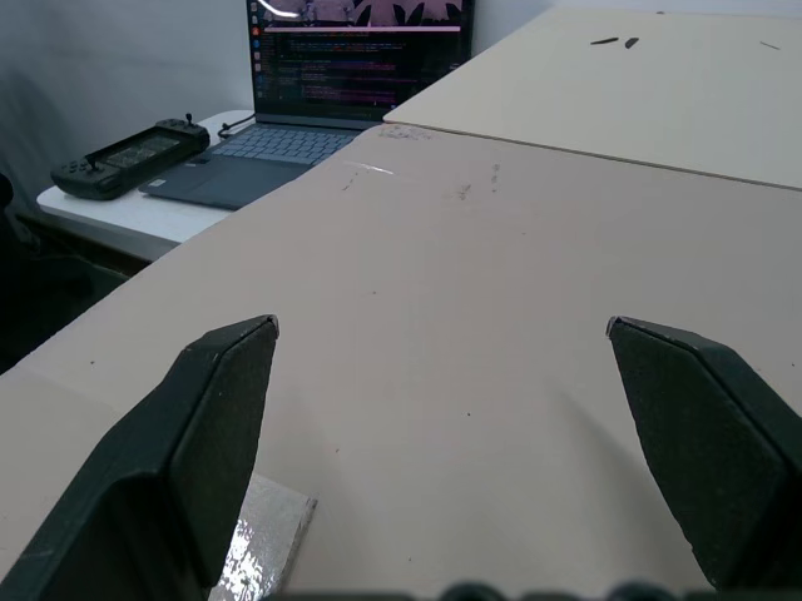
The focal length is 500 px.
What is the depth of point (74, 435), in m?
0.13
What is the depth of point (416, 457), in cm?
12.5
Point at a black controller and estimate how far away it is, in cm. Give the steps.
Location: (132, 157)
Edges: (66, 192), (206, 129)
Size in pixels = √((206 − 66)² + (192 − 129)²) = 154 px
Physical size ≈ 21.6 cm
Depth = focal length × physical size / size in pixels = 500 × 21.6 / 154 = 70.1 cm
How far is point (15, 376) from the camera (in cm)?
15.4
